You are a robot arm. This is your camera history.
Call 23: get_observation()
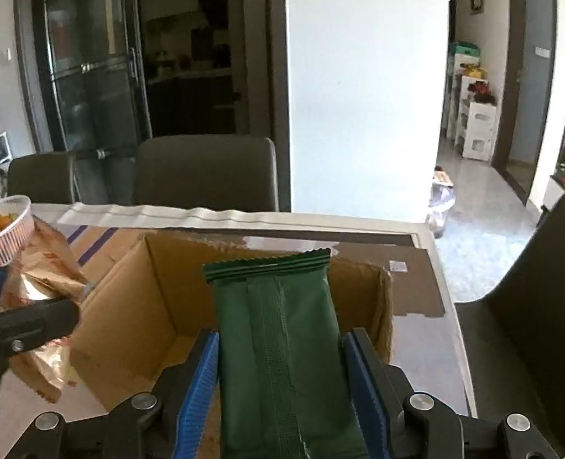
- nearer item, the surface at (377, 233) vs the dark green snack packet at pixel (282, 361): the dark green snack packet at pixel (282, 361)
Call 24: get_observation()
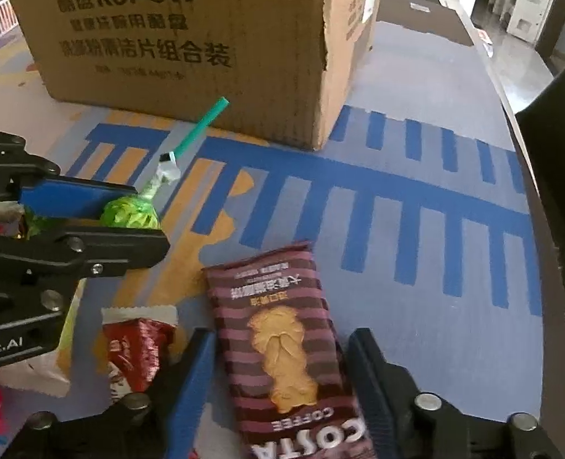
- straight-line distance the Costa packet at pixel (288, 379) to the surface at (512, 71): 259.4 centimeters
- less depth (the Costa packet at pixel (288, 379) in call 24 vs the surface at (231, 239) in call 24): the Costa packet at pixel (288, 379) in call 24
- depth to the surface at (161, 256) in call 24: 13.6 centimeters
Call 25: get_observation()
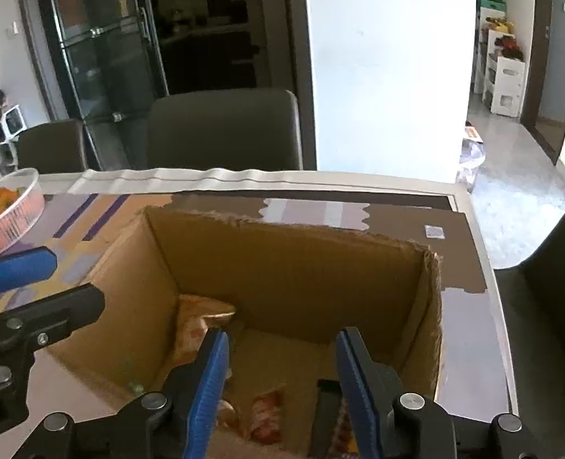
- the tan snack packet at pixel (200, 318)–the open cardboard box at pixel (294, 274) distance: 10.1 centimeters
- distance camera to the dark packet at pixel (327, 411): 24.4 centimeters
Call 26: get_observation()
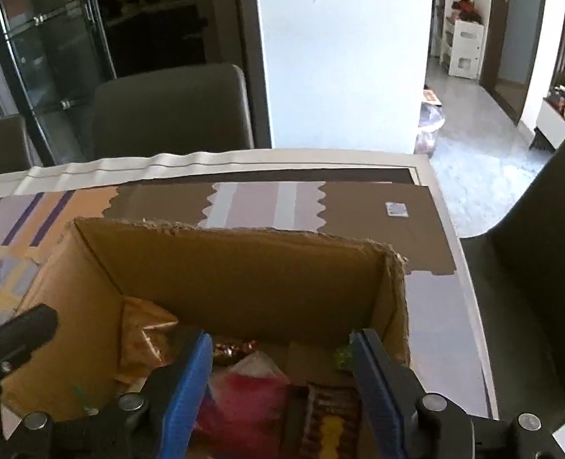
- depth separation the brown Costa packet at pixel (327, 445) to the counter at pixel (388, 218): 20.2 centimeters
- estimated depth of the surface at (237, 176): 49.5 centimeters
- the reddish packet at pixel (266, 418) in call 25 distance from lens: 25.9 centimeters
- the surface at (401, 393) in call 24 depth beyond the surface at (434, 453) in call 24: 2.3 centimeters
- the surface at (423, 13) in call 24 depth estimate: 33.0 centimeters
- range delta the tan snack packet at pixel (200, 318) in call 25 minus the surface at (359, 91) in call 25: -86.6 centimeters
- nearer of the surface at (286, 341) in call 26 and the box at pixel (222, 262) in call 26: the box at pixel (222, 262) in call 26
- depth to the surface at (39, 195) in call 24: 11.2 centimeters
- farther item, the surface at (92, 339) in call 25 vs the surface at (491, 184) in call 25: the surface at (491, 184) in call 25
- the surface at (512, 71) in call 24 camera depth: 179.1 centimeters
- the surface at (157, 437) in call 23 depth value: 6.1 centimeters
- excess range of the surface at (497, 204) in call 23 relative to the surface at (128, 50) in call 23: 89.5 centimeters
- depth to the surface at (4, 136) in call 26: 62.3 centimeters
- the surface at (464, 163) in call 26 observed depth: 172.3 centimeters
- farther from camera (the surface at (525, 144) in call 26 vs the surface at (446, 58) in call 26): the surface at (446, 58) in call 26
